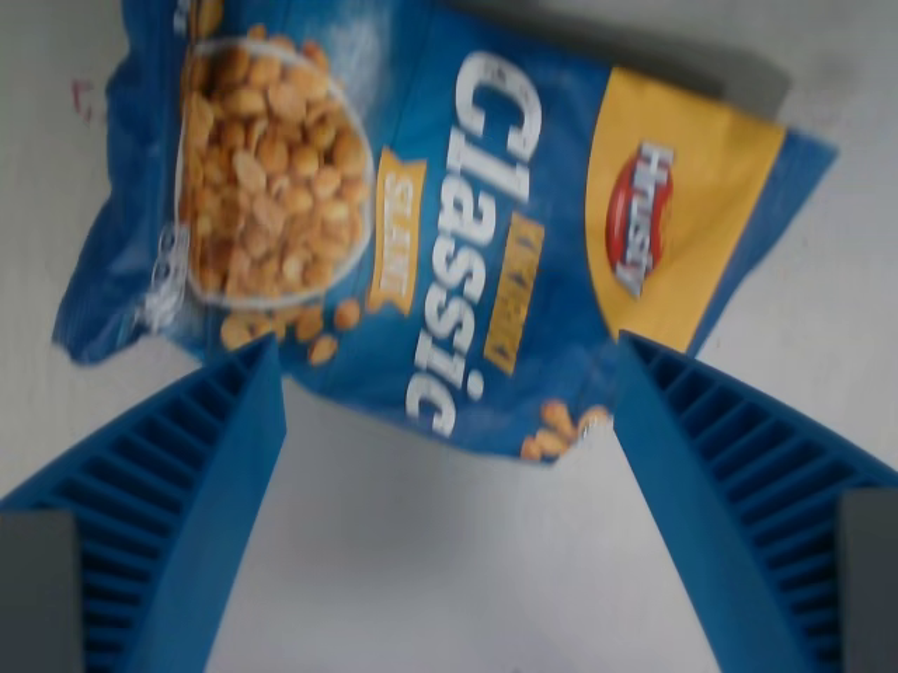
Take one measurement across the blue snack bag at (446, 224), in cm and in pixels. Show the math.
Actual size ≈ 19.7 cm
Edge pixels: (109, 148), (733, 290)
Apparent size = √((733 - 109)² + (290 - 148)²) = 640 px
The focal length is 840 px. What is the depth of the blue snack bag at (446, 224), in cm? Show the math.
Distance from the camera = focal length × actual size / apparent size = 840 × 19.7 / 640 = 25.9 cm
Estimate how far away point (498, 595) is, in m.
0.360
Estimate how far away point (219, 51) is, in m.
0.267
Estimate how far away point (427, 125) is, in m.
0.270
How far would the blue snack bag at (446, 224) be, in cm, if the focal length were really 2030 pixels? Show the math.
Distance from the camera = focal length × actual size / apparent size = 2030 × 19.7 / 640 = 62.5 cm
